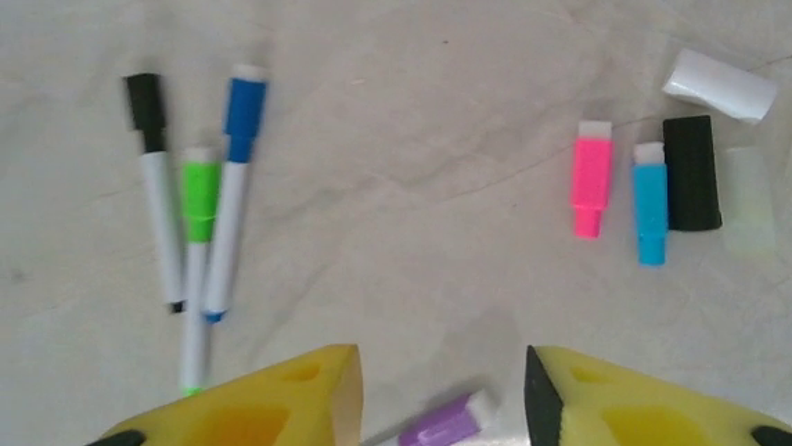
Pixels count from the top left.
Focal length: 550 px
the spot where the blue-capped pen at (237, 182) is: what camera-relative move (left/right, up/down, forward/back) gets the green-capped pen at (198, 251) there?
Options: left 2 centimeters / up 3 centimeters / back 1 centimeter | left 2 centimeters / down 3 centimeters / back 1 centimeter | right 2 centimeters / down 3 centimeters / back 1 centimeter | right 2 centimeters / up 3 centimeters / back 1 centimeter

right 2 centimeters / up 3 centimeters / back 1 centimeter

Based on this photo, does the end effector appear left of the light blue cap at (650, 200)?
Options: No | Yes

Yes

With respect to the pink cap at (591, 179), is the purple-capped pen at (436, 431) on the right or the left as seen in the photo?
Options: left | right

left

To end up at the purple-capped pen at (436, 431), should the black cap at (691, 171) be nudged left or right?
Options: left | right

left

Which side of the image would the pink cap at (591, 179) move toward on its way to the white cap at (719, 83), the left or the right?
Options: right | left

right

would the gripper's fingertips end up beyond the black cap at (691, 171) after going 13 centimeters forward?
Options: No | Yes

Yes

